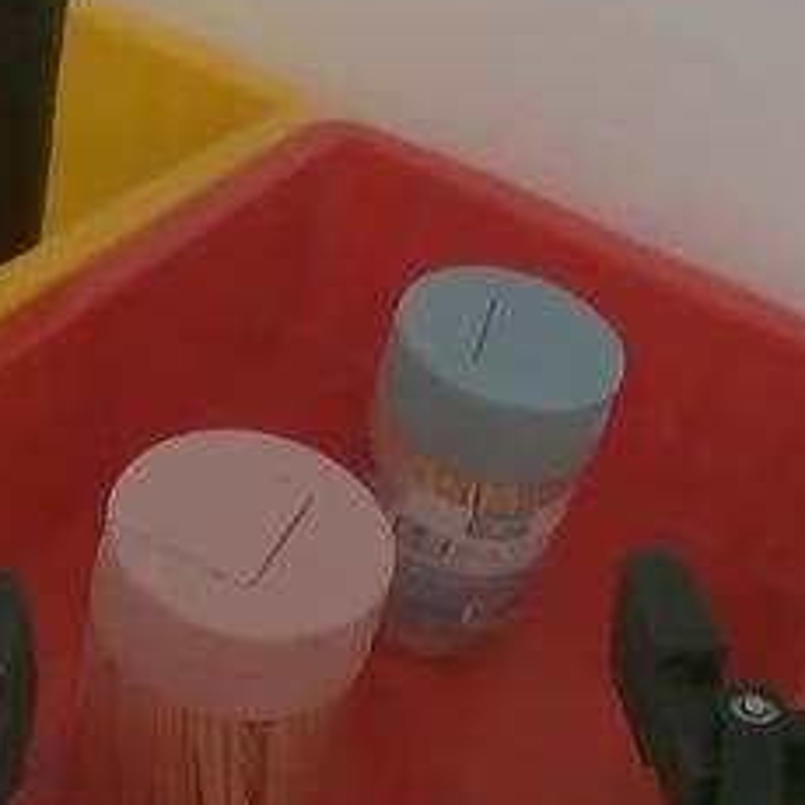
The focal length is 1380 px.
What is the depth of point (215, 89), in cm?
39.3
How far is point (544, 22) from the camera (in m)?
0.381
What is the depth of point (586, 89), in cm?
38.3
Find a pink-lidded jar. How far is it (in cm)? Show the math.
Location: (243, 572)
Endpoints: (89, 638), (340, 701)
Apparent size = √((340 - 89)² + (701 - 638)²) = 259 px
Actual size ≈ 4.3 cm
Distance from the camera = focal length · actual size / apparent size = 1380 · 4.3 / 259 = 22.9 cm
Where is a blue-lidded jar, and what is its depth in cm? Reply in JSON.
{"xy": [498, 376], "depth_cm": 27.7}
